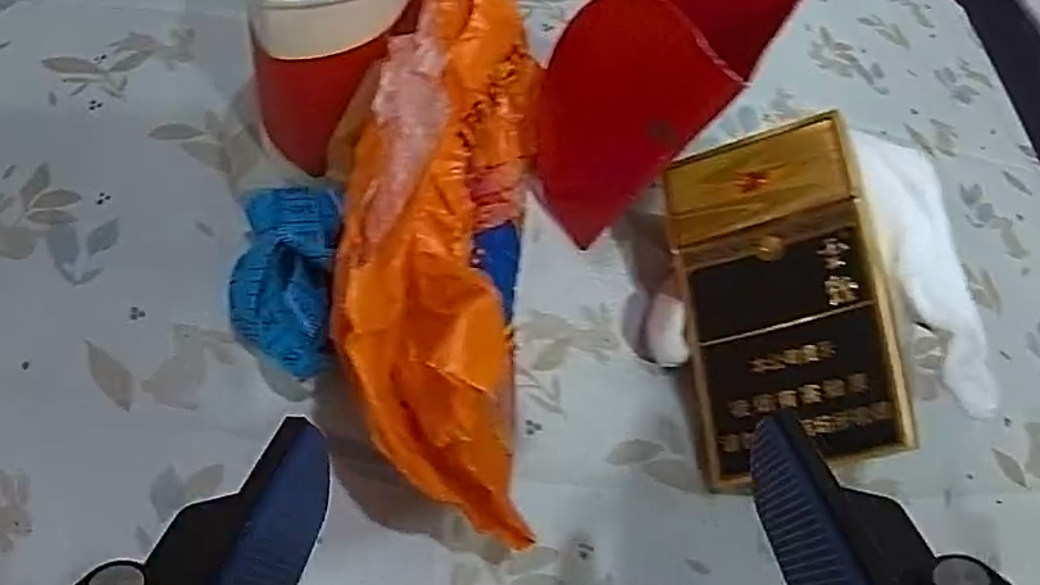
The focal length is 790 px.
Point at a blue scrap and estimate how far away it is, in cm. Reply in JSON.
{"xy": [281, 285], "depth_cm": 17.6}
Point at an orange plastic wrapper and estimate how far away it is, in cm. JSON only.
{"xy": [430, 280], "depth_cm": 14.0}
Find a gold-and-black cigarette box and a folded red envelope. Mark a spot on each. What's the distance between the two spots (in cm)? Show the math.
Gold-and-black cigarette box: pixel (789, 304), depth ≈ 20.0 cm
Folded red envelope: pixel (634, 87), depth ≈ 19.0 cm
Gap across the image ≈ 6.9 cm
Depth gap = 20.0 - 19.0 = 1.0 cm
Straight-line distance = sqrt(gap across the image^2 + depth gap^2) = sqrt(6.9^2 + 1.0^2) = 7.0 cm
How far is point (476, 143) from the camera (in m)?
0.169
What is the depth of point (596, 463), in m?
0.200
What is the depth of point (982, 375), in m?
0.173
